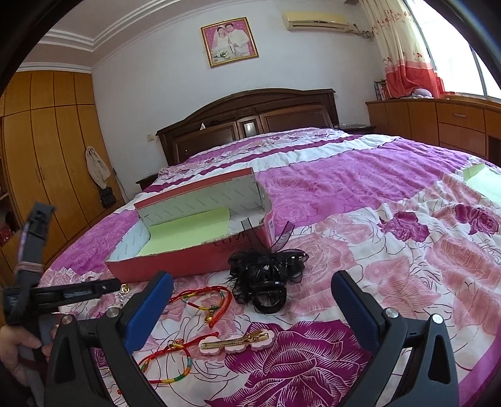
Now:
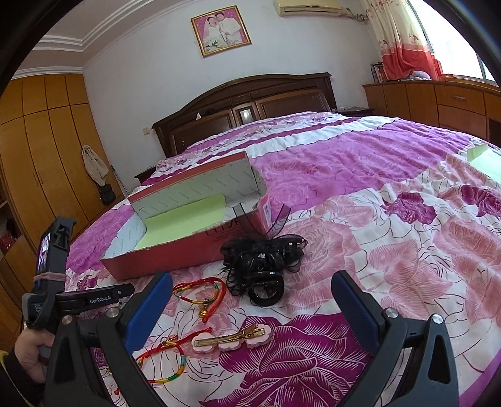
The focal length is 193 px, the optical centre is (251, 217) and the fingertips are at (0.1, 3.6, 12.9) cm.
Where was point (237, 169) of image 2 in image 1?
[243, 184]
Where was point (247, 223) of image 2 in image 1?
[254, 237]
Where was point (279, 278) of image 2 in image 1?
[282, 288]
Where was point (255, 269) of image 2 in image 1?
[261, 279]
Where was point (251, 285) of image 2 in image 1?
[256, 294]
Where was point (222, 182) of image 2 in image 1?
[227, 195]
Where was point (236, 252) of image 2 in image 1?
[242, 264]
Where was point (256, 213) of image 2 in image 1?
[262, 228]
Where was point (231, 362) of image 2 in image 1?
[236, 363]
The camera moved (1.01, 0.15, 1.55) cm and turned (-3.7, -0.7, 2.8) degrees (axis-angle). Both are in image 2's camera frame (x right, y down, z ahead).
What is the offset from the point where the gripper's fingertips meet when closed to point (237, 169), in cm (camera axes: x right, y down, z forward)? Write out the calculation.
In image 1: (243, 184)
Lens distortion: small
Corrected for the turn = (243, 184) rotated by (3.7, 0.7, -2.8) degrees = (243, 171)
Parallax in x = 243 - 237 = 6 px, too small to triangulate
Depth by eye ≈ 32.7 cm
Right of the camera ≈ -2.4 cm
Down from the camera ≈ -8.4 cm
Offset = (right, down, depth) - fingertips = (-2.4, -8.4, 32.7) - (0.1, 3.6, 12.9) = (-2.5, -12.0, 19.8) cm
If I closed now, would that point be between the fingertips? no
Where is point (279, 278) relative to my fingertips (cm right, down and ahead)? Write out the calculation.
In image 1: (282, 288)
Lens distortion: small
Corrected for the turn = (282, 288) rotated by (3.7, 0.7, -2.8) degrees = (287, 273)
Parallax in x = 287 - 279 = 8 px, too small to triangulate
Depth by eye ≈ 15.2 cm
Right of the camera ≈ 2.3 cm
Down from the camera ≈ 5.0 cm
Offset = (right, down, depth) - fingertips = (2.3, 5.0, 15.2) - (0.1, 3.6, 12.9) = (2.2, 1.4, 2.3) cm
If I closed now, would that point be between the fingertips? no
